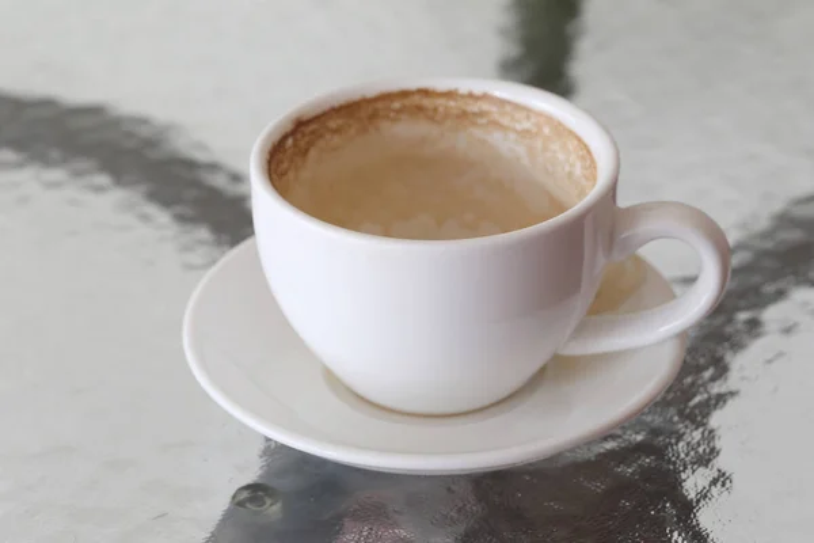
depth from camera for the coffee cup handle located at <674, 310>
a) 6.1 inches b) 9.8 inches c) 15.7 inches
c) 15.7 inches
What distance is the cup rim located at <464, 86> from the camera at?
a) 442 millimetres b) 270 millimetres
a) 442 millimetres
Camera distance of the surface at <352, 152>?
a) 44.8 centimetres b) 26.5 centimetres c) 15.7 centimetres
a) 44.8 centimetres
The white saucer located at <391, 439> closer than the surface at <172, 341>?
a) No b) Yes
b) Yes
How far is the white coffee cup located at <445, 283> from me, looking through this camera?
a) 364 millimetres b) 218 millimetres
a) 364 millimetres
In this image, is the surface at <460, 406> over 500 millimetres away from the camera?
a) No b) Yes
a) No
